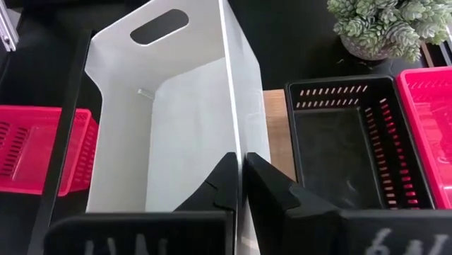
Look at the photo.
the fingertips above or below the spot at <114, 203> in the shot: above
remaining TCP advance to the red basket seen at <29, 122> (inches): 9.5
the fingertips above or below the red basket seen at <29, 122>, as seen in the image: below
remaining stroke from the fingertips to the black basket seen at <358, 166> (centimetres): 14.5
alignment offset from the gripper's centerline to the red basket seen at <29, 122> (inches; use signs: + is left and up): (12.5, -2.4)
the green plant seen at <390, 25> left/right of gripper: right
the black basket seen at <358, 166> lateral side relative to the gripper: right
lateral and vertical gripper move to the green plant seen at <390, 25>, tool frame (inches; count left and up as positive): (-7.2, 2.9)
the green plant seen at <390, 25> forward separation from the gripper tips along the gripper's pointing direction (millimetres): 201
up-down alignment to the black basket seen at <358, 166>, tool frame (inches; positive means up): -3.3
